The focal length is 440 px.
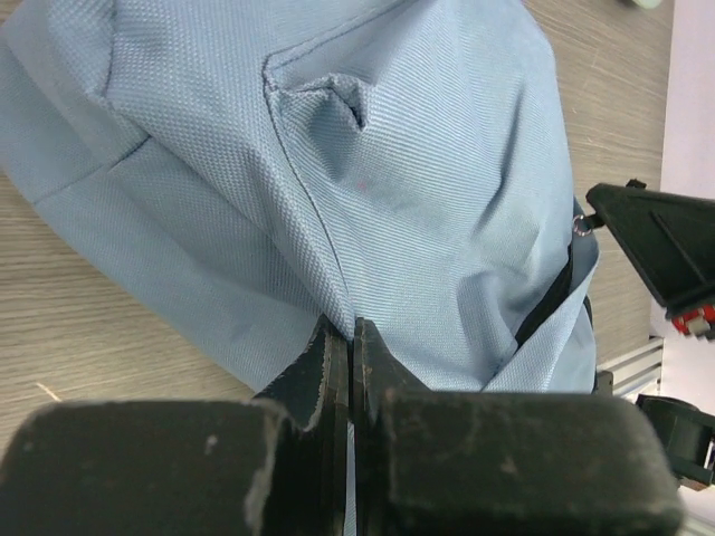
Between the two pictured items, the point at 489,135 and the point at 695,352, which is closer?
the point at 489,135

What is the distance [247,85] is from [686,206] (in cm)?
24.0

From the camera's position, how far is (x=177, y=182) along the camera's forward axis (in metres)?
0.13

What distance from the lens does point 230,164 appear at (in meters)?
0.12

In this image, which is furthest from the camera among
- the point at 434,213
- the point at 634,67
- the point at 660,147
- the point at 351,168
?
the point at 660,147

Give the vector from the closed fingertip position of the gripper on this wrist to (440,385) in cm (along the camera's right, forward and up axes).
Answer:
(3.7, 3.2, -3.0)

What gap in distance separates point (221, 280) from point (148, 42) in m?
0.08

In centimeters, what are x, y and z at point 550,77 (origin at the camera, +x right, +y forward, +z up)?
(8.8, 19.9, 8.8)

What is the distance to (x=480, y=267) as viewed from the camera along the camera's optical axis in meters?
0.19

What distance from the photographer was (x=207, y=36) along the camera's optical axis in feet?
0.38

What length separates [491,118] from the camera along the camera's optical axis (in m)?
0.18

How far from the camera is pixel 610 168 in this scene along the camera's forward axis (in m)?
0.56

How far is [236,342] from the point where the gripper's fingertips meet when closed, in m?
0.06

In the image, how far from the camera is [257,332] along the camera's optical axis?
174 mm

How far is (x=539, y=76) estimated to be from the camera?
0.19m

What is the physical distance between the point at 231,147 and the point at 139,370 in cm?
17.3

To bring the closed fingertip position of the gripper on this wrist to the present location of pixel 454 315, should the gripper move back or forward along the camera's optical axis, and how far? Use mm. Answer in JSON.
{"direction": "forward", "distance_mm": 35}

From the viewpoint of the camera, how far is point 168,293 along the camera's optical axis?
0.17 meters

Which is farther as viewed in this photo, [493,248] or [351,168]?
[493,248]

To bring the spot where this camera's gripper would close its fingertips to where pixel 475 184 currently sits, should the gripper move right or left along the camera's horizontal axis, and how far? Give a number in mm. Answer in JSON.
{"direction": "right", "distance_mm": 49}

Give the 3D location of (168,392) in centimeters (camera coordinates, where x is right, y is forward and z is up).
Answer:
(-10.8, 24.7, -6.9)

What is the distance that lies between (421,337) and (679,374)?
2.500ft

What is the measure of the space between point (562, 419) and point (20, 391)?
0.820ft

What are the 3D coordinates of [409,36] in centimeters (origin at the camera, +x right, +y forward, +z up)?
(1.7, 14.4, 7.7)

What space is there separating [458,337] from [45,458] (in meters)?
0.17

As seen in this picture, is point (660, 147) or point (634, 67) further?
point (660, 147)

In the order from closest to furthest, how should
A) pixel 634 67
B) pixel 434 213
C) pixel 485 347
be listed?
pixel 434 213
pixel 485 347
pixel 634 67
